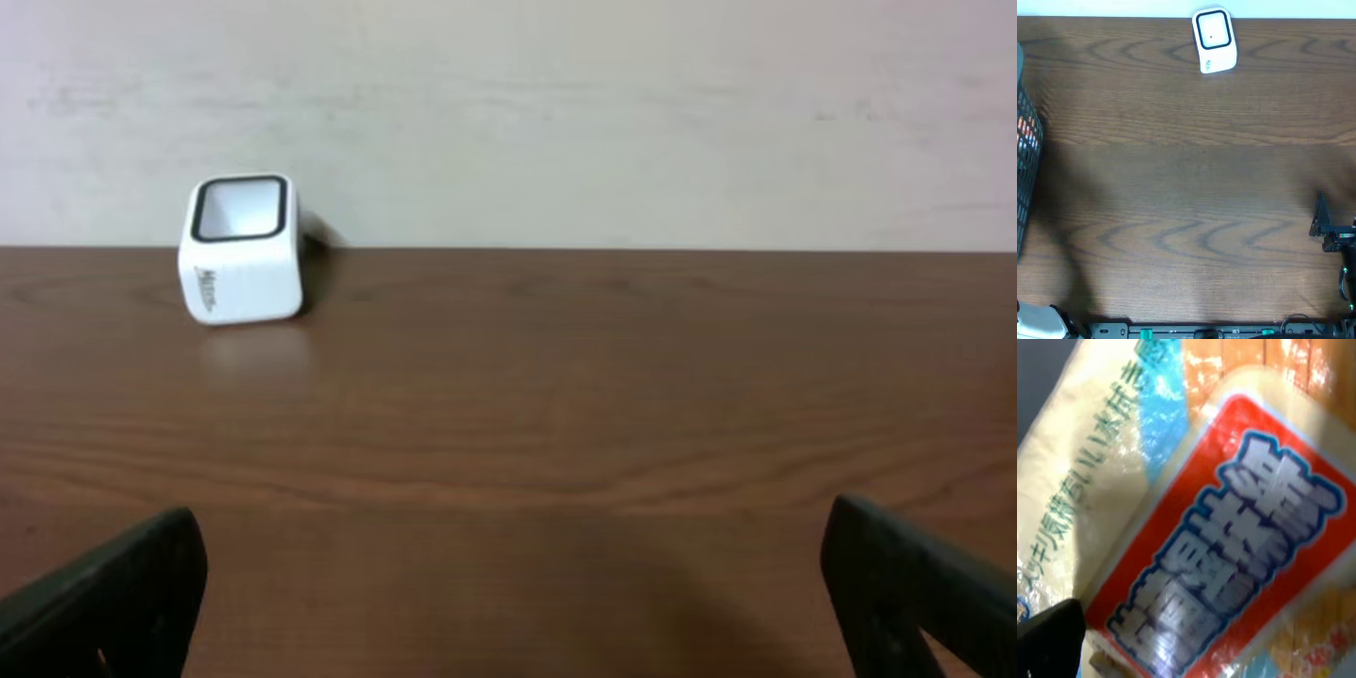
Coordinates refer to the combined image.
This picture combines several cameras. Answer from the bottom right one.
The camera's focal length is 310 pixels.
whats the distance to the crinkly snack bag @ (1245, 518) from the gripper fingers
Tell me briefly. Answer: The gap from the gripper tips to the crinkly snack bag @ (1245, 518) is around 32 millimetres.
